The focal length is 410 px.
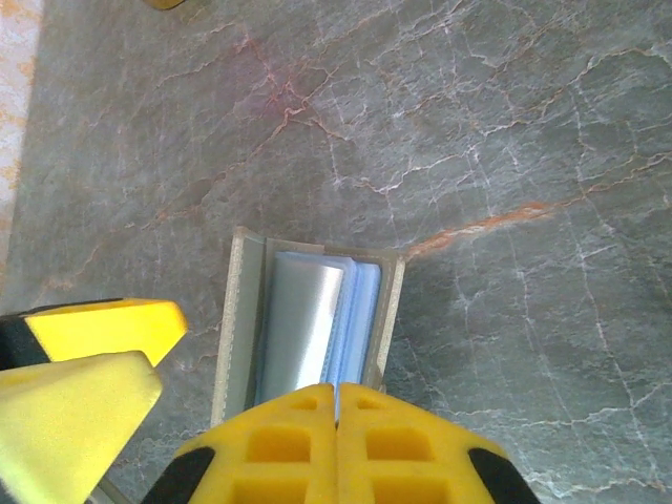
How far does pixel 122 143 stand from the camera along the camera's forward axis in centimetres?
32.4

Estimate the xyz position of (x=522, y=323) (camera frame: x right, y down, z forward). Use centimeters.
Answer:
(5.9, 2.5, 13.3)

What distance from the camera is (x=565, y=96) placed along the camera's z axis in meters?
0.133

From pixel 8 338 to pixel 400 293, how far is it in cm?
16.0

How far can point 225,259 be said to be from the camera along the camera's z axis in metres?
0.229

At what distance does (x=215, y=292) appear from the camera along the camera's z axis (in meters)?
0.231

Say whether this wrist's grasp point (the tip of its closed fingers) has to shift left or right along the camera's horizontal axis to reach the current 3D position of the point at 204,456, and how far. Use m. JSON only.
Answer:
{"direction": "left", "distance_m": 0.021}

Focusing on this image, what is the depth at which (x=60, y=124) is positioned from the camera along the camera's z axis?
0.413 m

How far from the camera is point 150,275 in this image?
0.906 ft

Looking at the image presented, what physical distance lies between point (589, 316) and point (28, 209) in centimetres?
53.0

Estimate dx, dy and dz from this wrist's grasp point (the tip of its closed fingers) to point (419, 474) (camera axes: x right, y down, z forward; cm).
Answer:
(1.1, -0.3, -3.5)

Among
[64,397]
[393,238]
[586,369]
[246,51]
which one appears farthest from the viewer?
[246,51]

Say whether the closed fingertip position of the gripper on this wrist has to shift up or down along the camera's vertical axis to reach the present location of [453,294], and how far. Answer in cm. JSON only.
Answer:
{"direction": "up", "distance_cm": 1.9}

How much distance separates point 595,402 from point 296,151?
159mm

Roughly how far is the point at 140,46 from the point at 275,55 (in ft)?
0.553

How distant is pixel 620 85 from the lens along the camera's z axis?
0.124 m

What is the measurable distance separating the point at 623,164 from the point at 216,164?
201 millimetres

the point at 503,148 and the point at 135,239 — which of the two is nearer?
the point at 503,148

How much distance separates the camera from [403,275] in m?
0.161

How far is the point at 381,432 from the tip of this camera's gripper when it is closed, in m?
0.024

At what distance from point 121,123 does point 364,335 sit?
292 mm

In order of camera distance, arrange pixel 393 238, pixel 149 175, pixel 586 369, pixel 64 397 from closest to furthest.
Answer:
pixel 64 397 < pixel 586 369 < pixel 393 238 < pixel 149 175

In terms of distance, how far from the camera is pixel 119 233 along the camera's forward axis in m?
0.310

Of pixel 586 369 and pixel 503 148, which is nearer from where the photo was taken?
pixel 586 369

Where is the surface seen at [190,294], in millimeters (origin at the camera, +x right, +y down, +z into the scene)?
(-90, 28, 246)

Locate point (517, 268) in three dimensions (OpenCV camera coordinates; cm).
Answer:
(5.9, 0.7, 13.6)

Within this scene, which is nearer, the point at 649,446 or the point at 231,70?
the point at 649,446
